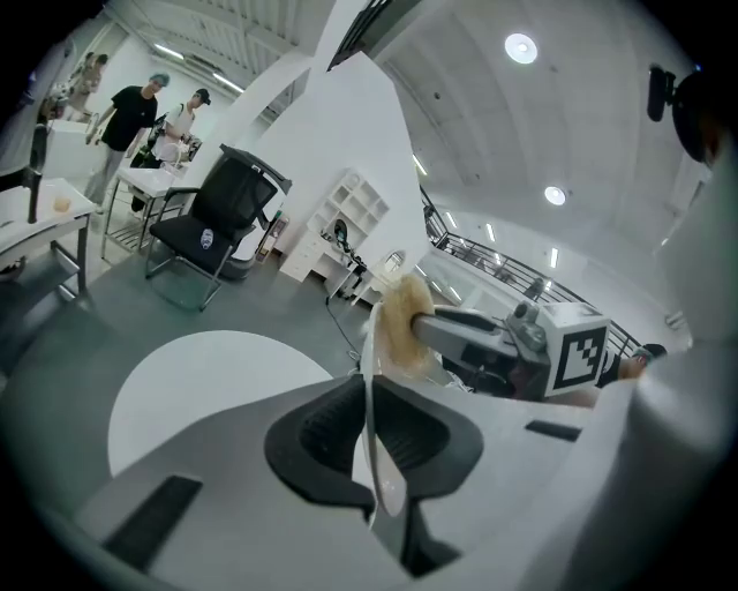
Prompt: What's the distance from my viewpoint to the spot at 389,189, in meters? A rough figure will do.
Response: 2.88m

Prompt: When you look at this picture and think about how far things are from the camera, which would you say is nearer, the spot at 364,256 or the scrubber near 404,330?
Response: The scrubber near 404,330

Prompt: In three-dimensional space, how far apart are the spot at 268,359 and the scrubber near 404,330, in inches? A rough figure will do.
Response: 14in

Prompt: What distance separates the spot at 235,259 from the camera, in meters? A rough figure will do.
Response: 1.33m

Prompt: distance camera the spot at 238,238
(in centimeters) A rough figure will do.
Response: 84cm

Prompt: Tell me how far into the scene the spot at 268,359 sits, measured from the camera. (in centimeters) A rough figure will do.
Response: 36cm

